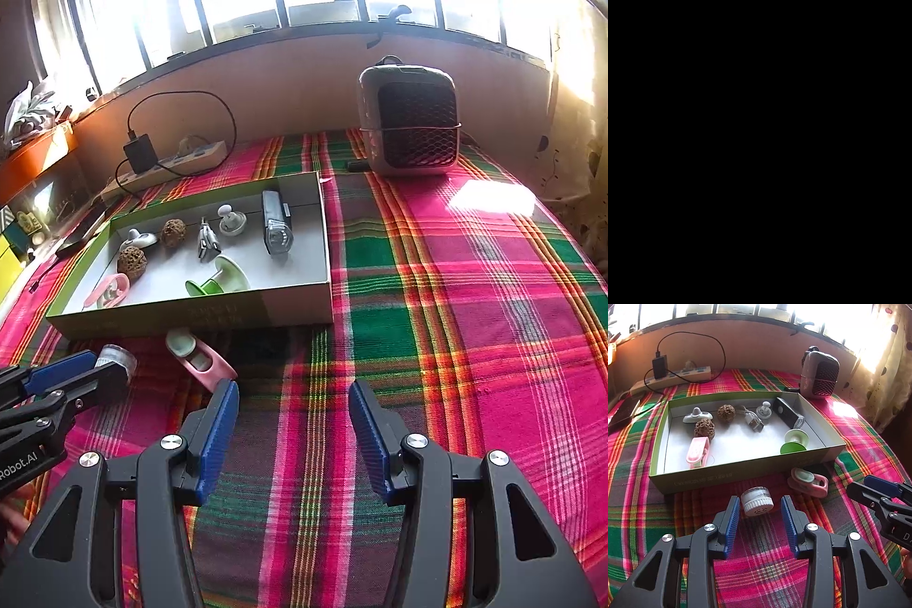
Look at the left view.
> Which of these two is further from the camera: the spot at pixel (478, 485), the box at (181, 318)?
the box at (181, 318)
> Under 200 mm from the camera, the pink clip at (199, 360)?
yes
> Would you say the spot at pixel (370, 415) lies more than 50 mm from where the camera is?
yes
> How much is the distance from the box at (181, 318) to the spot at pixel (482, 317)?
194 mm
